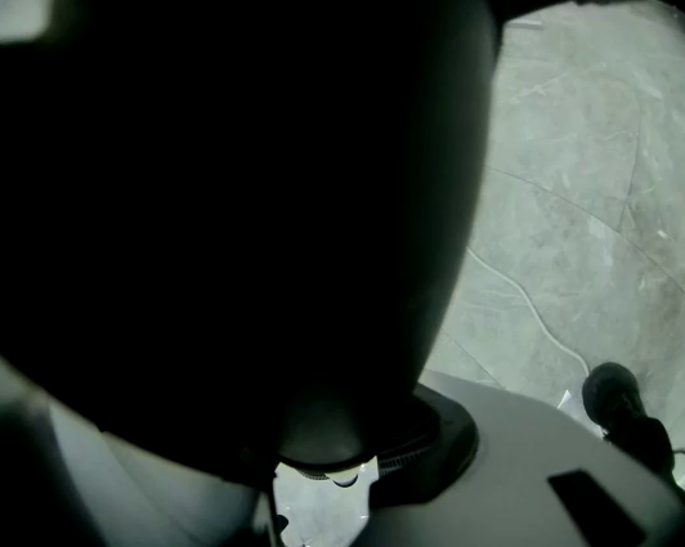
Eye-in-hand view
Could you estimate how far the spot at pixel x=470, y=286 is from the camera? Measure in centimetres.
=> It's 39.3 cm away.
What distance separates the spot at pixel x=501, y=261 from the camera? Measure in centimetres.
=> It's roughly 34.6 cm from the lens.
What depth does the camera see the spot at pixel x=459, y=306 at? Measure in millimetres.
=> That's 410 mm.
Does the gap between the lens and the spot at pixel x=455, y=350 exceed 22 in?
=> no
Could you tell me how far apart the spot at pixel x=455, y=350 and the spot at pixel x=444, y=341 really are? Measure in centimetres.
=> Around 3.2 cm, point to point.
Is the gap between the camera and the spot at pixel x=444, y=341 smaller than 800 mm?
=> yes
